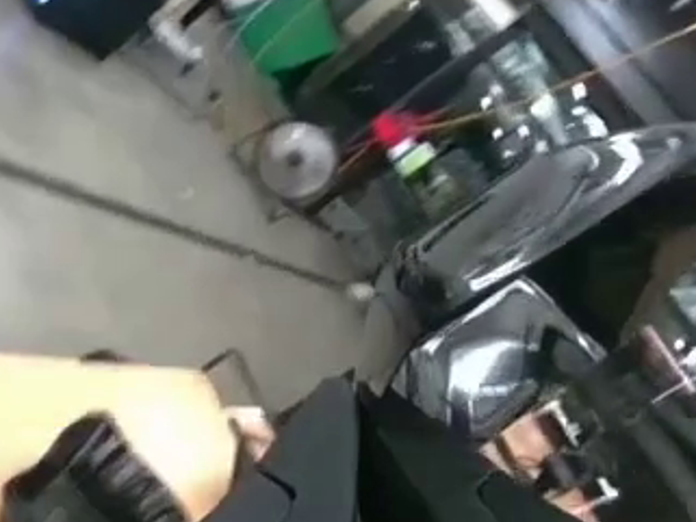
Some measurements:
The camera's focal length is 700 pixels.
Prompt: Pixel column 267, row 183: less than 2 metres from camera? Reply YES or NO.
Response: NO.

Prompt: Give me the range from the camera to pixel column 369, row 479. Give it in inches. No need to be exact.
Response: 3 inches.

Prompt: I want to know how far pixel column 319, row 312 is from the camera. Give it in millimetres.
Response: 4156 millimetres.

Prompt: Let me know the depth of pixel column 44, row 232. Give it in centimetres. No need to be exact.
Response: 234 centimetres.

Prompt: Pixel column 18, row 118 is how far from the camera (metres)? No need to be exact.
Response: 2.65 metres.

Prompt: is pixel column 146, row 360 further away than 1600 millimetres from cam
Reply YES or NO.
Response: YES.

